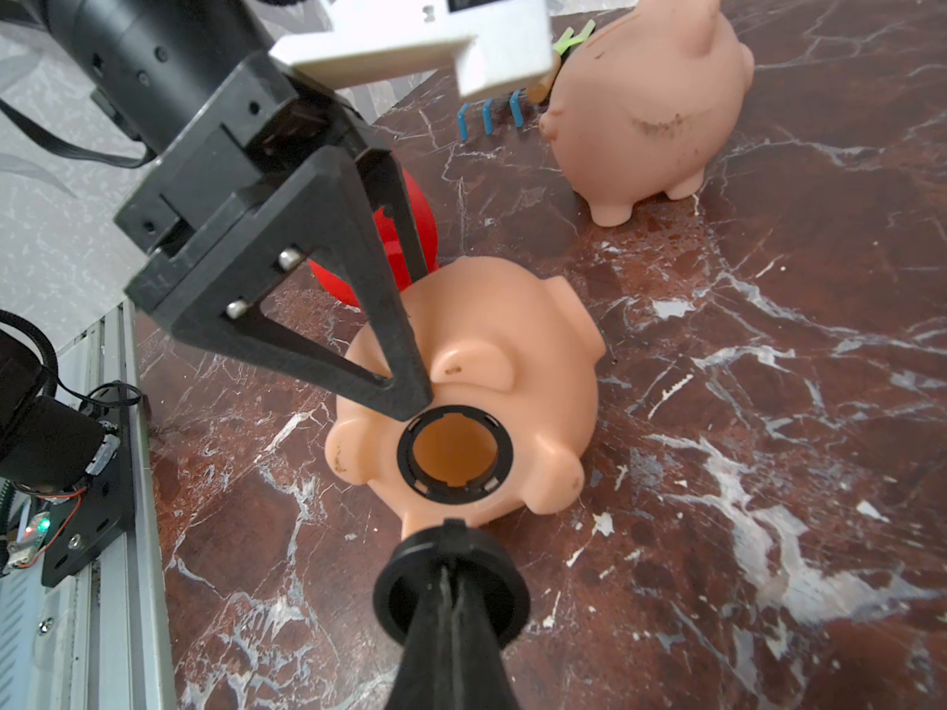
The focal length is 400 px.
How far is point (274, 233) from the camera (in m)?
0.102
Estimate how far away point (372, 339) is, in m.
0.157
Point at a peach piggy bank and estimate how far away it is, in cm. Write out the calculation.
Pixel: (648, 91)
Edges: (608, 25), (700, 187)
Size in the image = √((700 − 608)² + (187 − 25)²) = 186 px
True size ≈ 11.3 cm
Distance from the camera = focal length × true size / size in the image = 400 × 11.3 / 186 = 24.3 cm
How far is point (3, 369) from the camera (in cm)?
29.4
